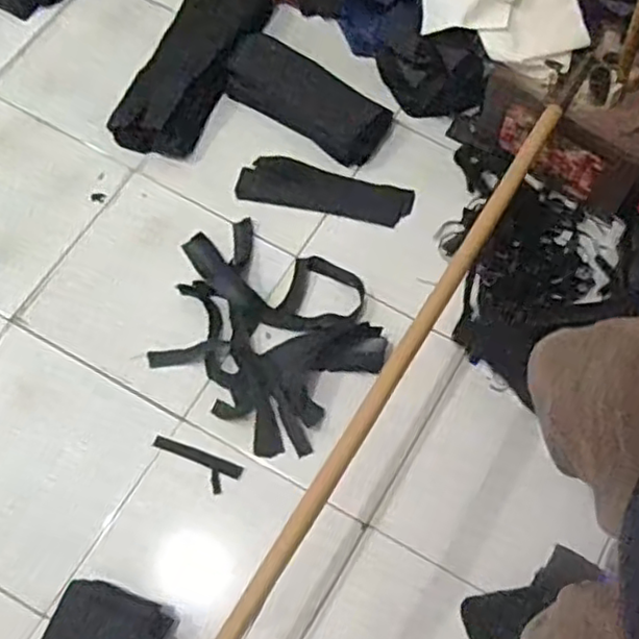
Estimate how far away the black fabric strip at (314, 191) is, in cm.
149.1
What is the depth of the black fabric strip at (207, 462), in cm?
128.1
